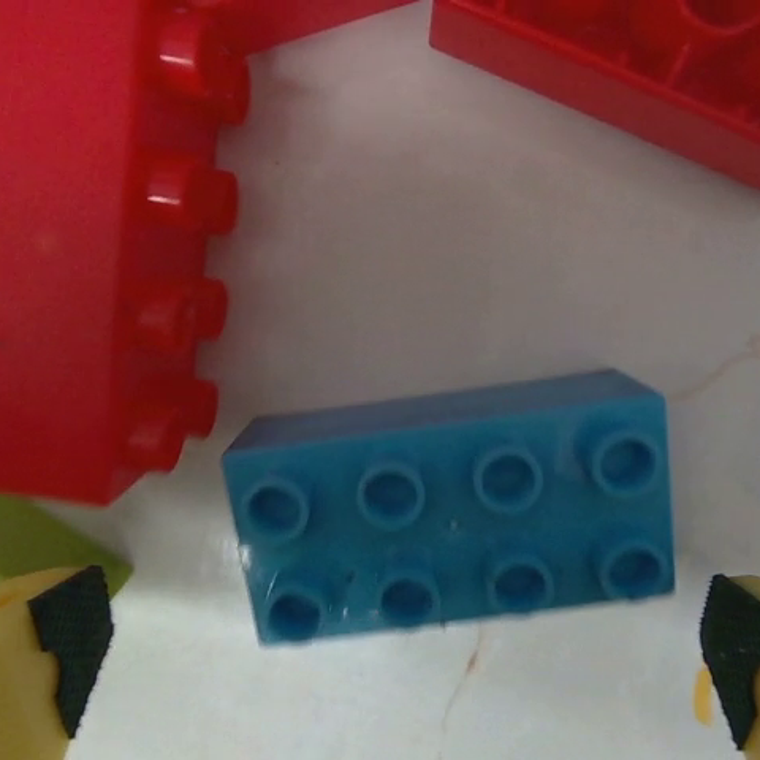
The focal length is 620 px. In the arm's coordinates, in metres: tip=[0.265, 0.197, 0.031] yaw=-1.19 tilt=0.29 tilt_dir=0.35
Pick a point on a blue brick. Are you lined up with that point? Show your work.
Blue brick: at (507, 499)
Spot straight below the gripper: (406, 602)
Error right in the picture: about 0.014 m
Error up in the picture: about 0.018 m
Picture right, in the arm's axes = (cos(yaw), sin(yaw)) = (cos(-1.19), sin(-1.19)) = (0.372, -0.928)
Picture up, in the arm's axes = (-sin(yaw), cos(yaw)) = (0.928, 0.372)
Move = error right * picture right + error up * picture up = 0.014 * (0.372, -0.928) + 0.018 * (0.928, 0.372) = (0.022, -0.006) m
New position = tip + move = (0.265, 0.197) + (0.022, -0.006) = (0.287, 0.191) m
Distance to move = sqrt(0.022^2 + (-0.006)^2) = 0.023 m
Lined up (within 0.02 m)? 0.023 >= 0.02, so no
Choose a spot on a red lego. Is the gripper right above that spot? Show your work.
Red lego: at (103, 98)
Spot straight below the gripper: (406, 602)
Error right in the picture: about -0.034 m
Error up in the picture: about 0.069 m
Picture right, in the arm's axes = (cos(yaw), sin(yaw)) = (cos(-1.19), sin(-1.19)) = (0.372, -0.928)
Picture up, in the arm's axes = (-sin(yaw), cos(yaw)) = (0.928, 0.372)
Move = error right * picture right + error up * picture up = -0.034 * (0.372, -0.928) + 0.069 * (0.928, 0.372) = (0.051, 0.057) m
New position = tip + move = (0.265, 0.197) + (0.051, 0.057) = (0.316, 0.254) m
Distance to move = sqrt(0.051^2 + 0.057^2) = 0.076 m
Lined up (within 0.02 m)? 0.076 >= 0.02, so no
